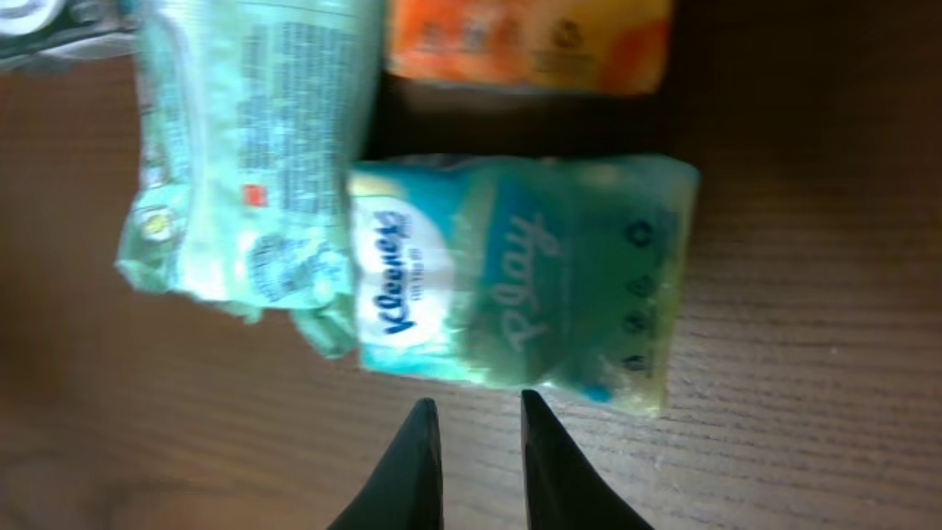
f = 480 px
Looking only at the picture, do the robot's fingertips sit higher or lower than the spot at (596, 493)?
higher
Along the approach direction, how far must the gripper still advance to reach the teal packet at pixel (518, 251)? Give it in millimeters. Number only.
18
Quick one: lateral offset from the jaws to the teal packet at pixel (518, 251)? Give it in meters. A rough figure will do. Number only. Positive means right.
0.01
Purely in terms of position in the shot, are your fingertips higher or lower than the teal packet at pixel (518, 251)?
lower
